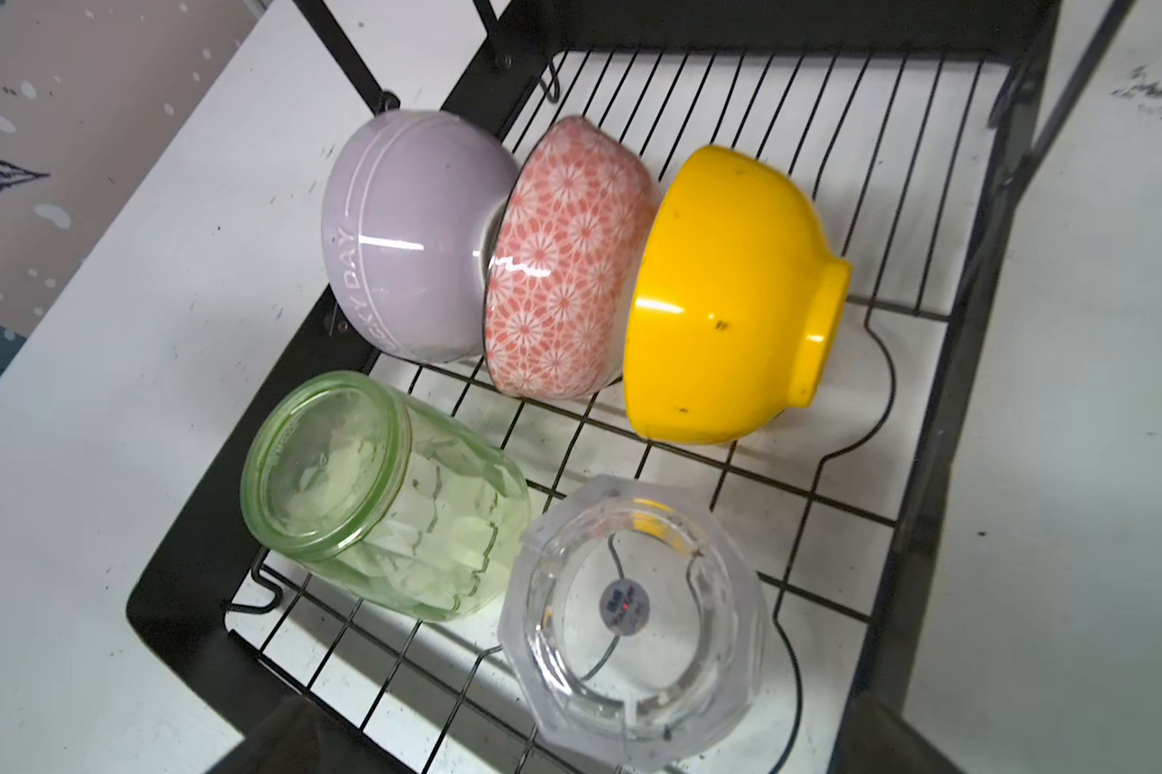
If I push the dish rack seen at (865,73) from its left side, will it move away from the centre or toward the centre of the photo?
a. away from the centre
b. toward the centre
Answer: a
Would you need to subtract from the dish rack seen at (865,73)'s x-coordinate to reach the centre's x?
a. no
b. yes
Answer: b
